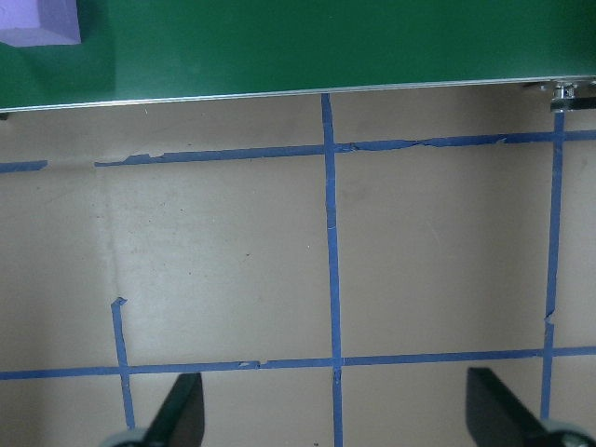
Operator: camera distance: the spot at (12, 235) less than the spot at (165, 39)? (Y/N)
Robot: N
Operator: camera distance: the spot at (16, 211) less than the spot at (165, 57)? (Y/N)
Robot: N
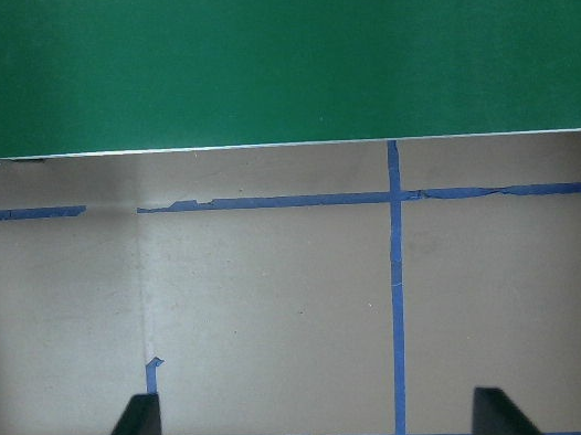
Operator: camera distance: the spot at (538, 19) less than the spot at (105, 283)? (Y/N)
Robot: Y
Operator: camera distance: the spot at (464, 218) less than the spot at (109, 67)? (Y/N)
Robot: N
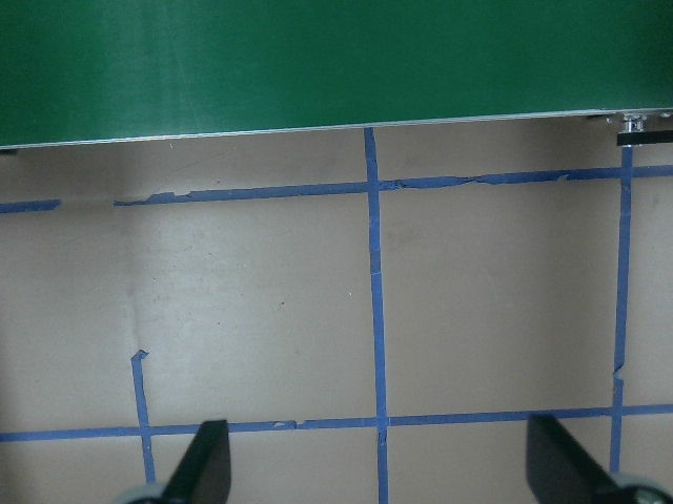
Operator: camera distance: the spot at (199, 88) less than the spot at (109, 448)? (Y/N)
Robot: Y
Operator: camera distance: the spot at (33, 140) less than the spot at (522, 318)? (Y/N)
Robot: Y
